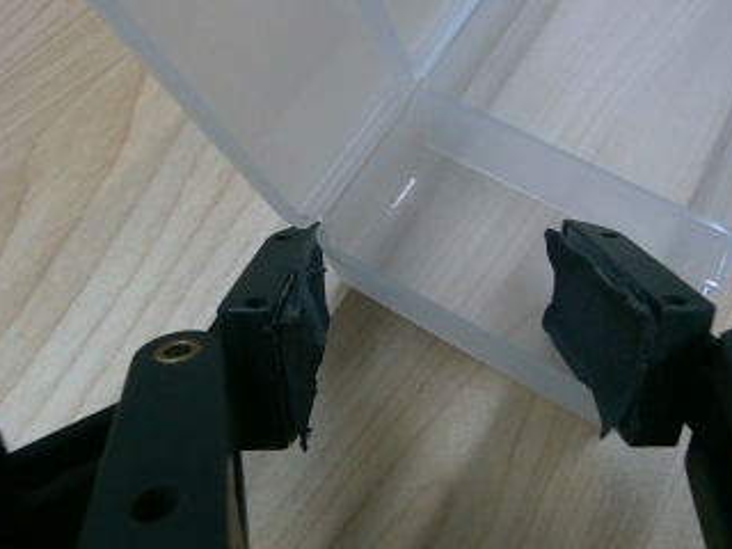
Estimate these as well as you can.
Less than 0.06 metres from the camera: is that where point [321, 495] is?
no
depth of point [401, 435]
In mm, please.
Estimated at 101 millimetres.
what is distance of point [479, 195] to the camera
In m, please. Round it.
About 0.11 metres.
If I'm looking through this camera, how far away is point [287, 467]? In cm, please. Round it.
10 centimetres or so.
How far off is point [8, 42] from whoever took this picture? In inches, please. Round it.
Roughly 6 inches from the viewpoint.
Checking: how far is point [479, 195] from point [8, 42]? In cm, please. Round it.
Best guess: 14 centimetres.
